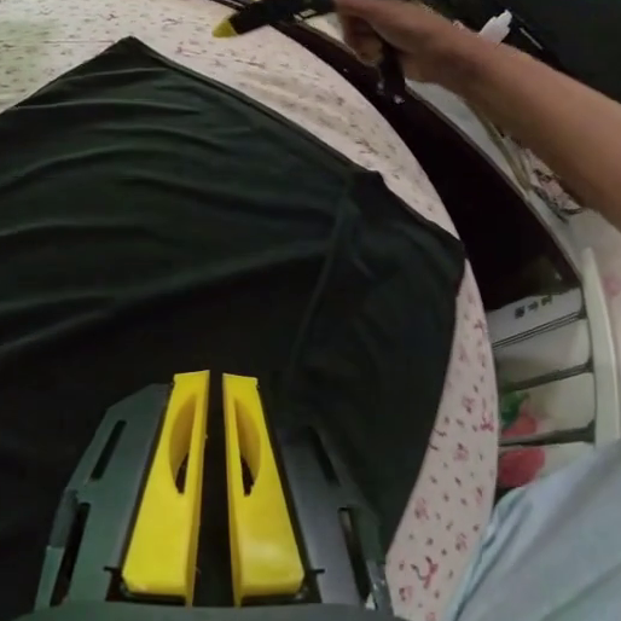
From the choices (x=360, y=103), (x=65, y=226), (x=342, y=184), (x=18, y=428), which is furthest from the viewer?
(x=360, y=103)

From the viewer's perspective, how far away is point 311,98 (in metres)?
0.372

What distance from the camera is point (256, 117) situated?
0.308 metres

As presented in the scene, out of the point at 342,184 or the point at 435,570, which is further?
the point at 342,184

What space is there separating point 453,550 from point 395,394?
6.09 inches

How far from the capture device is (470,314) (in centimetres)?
35.1

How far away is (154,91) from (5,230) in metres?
0.196

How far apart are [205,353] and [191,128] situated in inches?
7.96

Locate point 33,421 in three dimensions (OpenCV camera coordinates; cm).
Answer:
(-14.3, 5.3, 13.0)

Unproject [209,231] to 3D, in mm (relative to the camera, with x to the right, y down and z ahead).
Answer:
(-67, -56, 228)

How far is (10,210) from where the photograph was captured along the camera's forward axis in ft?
0.550

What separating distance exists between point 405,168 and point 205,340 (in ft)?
1.081

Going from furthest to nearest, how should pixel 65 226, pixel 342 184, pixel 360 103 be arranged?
pixel 360 103 → pixel 342 184 → pixel 65 226

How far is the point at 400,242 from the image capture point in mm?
311

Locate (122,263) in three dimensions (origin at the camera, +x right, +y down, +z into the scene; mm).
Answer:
(-114, -33, 190)

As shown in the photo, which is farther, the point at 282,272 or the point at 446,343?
the point at 446,343

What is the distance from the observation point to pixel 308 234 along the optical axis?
10.44 inches

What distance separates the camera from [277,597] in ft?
0.169

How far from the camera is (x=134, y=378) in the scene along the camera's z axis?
16.7 cm

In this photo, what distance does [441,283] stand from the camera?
0.317 m

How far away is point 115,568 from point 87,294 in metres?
0.170

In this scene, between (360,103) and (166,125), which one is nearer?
(166,125)

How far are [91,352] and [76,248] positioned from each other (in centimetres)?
7.2
